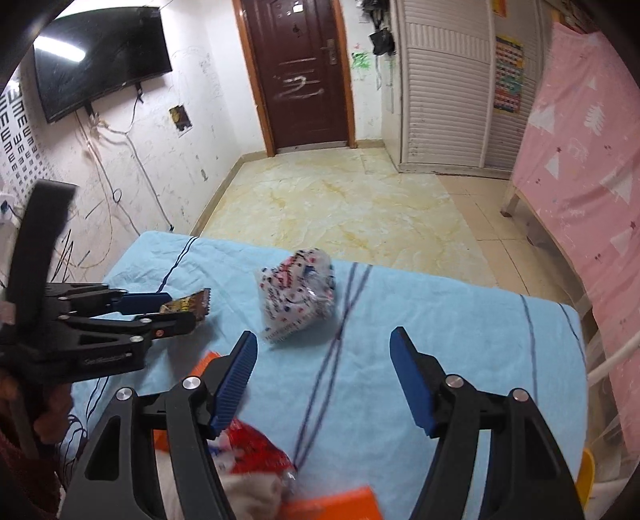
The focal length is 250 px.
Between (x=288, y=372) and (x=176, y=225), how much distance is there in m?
1.465

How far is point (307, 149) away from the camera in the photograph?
2265 mm

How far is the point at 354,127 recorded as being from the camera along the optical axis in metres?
2.025

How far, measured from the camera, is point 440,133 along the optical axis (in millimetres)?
1479

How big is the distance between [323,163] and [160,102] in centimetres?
143.8

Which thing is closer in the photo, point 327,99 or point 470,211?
point 470,211

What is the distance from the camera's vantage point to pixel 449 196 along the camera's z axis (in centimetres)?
153.1

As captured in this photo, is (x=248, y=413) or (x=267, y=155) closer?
(x=248, y=413)

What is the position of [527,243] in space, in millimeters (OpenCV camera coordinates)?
(1324, -188, 1163)

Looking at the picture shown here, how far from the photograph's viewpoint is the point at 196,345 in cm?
18.3

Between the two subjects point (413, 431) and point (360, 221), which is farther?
point (360, 221)

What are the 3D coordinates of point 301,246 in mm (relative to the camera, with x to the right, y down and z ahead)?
(-111, -147, 1357)

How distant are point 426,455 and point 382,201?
158.4cm

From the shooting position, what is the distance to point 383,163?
191.6 centimetres

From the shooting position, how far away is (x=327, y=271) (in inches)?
7.55

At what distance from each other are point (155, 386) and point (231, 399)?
144 millimetres

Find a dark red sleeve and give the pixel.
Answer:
[24,476]

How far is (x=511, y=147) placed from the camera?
1452mm
